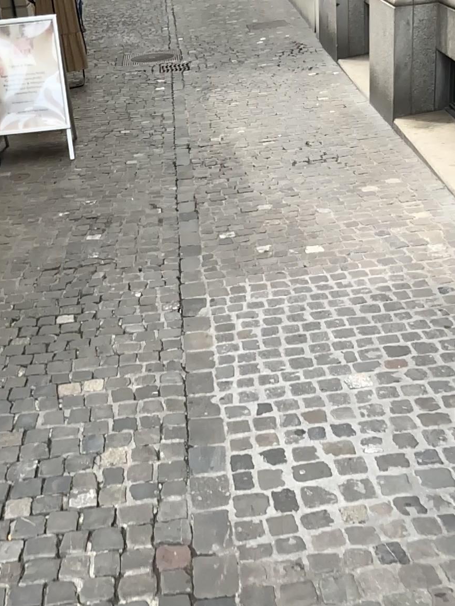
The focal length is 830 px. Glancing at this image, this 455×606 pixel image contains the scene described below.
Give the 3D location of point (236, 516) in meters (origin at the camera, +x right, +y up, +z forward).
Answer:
(0.03, -0.65, 2.53)

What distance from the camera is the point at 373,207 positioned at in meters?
4.98

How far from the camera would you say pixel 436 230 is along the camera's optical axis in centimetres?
458

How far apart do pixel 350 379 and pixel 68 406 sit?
1.09 meters

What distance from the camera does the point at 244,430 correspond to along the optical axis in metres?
2.96

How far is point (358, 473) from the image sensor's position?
8.79 feet

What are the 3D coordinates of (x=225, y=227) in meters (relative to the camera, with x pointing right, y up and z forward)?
(-0.01, 0.44, 4.88)

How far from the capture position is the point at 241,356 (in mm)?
3469

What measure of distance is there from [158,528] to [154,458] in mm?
370

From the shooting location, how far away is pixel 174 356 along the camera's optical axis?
11.5 feet

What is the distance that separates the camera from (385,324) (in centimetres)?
361

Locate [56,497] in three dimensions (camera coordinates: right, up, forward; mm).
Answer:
(-553, -630, 2675)

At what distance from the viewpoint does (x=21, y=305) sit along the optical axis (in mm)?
4116

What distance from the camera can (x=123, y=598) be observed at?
225 centimetres
